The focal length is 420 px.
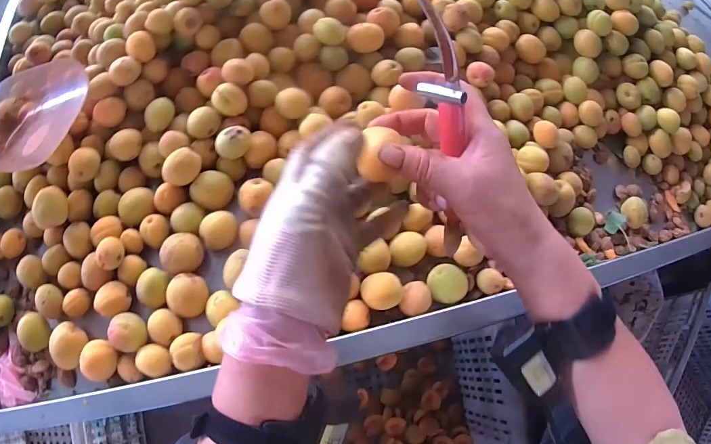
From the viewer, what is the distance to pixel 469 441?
2.370 ft

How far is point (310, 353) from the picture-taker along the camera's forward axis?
9.11 inches

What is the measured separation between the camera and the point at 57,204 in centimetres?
37.6

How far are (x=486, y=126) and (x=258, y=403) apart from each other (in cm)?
23.0

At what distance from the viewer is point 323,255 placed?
0.242 metres

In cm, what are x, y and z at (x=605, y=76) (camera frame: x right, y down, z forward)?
(40.5, -25.6, 56.7)

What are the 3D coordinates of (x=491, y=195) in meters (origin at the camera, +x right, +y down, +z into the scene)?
(0.085, -0.019, 0.253)

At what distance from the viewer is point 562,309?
0.261 metres

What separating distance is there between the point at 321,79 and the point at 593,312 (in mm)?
400

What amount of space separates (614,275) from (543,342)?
0.266 m

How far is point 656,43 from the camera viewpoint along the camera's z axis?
0.538 metres

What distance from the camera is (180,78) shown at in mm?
463

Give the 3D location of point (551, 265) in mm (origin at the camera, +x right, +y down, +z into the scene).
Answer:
(132, 25, 258)

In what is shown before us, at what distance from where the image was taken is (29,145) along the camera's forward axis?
1.277ft

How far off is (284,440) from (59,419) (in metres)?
0.274

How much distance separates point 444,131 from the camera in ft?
0.882
